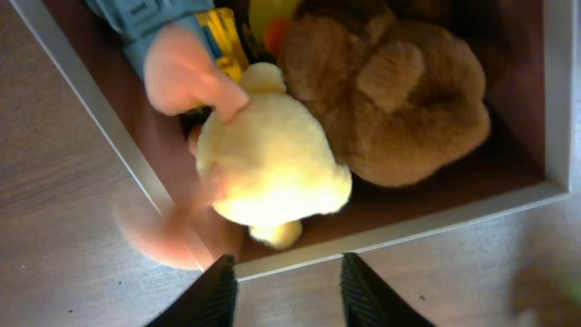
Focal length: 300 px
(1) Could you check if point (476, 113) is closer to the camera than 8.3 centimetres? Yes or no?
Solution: No.
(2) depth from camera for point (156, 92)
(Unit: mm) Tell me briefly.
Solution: In camera coordinates, point (156, 92) has a depth of 135 millimetres.
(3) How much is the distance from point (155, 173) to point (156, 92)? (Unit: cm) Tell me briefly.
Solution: As the crow flies, point (155, 173) to point (156, 92) is 5 centimetres.
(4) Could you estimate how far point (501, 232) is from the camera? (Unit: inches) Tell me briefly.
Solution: The depth of point (501, 232) is 10 inches.
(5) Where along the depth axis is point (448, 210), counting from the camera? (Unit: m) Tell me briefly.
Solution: Point (448, 210) lies at roughly 0.15 metres from the camera.
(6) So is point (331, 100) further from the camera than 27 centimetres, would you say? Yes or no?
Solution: No.
